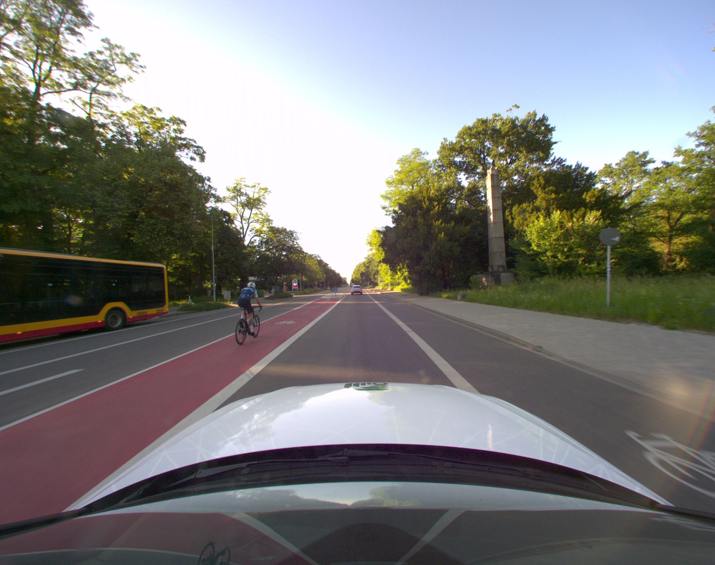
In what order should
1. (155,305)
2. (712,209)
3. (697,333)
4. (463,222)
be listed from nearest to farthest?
(697,333), (155,305), (463,222), (712,209)

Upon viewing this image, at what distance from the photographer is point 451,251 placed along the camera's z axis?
24576 mm

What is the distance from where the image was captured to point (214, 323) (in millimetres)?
12322

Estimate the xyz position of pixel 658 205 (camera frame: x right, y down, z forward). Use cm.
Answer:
(3963, -995, 3581)

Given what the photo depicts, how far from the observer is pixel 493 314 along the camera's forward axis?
36.7ft

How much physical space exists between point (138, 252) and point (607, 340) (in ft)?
86.8

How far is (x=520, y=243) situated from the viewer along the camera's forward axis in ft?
74.8

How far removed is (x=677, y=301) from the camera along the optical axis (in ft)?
24.0

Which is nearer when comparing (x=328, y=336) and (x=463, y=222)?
(x=328, y=336)

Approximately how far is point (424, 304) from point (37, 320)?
17.8 metres

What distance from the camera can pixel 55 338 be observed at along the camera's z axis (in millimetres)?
10439

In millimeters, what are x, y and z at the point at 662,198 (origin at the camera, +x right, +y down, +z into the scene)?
(39861, -10775, 35525)

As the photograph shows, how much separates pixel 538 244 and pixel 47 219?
33.7 metres

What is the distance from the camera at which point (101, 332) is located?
11.8 meters

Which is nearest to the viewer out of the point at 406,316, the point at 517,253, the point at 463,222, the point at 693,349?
the point at 693,349

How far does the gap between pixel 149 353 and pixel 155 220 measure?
15.8 metres

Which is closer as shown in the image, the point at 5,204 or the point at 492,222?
the point at 5,204

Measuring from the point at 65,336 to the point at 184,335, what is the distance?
6409 mm

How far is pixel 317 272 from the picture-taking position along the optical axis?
72755 mm

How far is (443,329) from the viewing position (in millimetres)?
8693

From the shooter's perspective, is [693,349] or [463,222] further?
[463,222]

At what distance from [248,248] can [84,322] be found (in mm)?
36572

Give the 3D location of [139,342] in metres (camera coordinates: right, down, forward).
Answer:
(-6.87, 1.88, 8.25)
